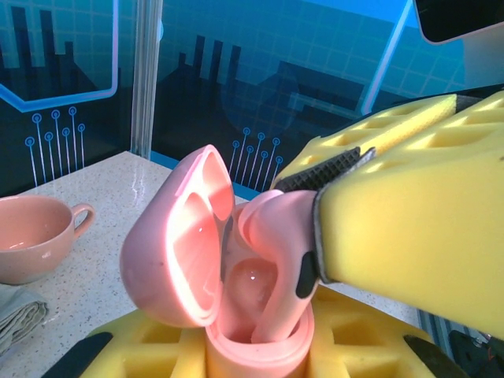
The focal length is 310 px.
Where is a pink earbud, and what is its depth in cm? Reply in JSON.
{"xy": [276, 237], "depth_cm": 5.4}
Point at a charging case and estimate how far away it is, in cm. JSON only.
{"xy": [190, 252], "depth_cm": 6.2}
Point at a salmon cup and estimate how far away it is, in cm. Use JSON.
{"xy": [31, 237], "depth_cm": 42.4}
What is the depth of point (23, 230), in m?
0.418
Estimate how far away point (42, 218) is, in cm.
42.6
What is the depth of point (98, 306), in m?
0.385
